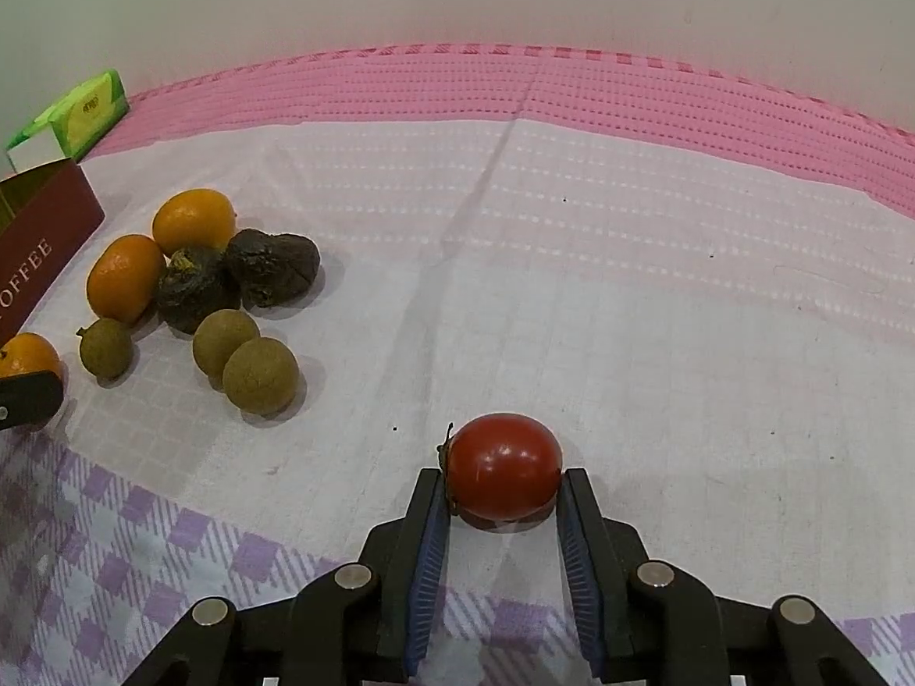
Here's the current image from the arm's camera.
Q1. How far should the jaws open to grab the red tomato?
A1. 29 millimeters

Q2. Give an estimate of the distance between the red tomato at (504, 465) and the tablecloth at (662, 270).
A2. 115 millimeters

